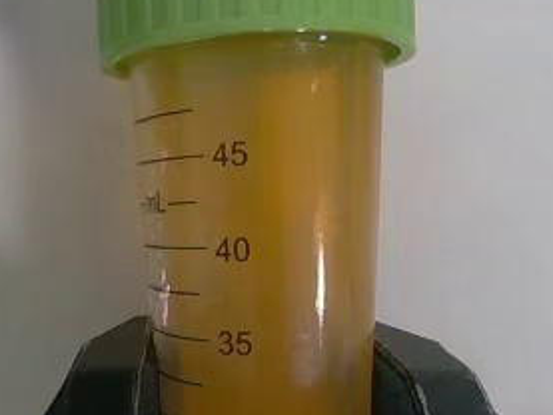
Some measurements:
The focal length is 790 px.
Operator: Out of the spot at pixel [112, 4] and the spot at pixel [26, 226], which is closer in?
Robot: spot at pixel [112, 4]
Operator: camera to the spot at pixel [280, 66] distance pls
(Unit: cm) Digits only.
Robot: 8.1
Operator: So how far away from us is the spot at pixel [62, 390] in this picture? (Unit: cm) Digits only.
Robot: 7.4
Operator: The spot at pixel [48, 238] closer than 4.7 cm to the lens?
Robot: no
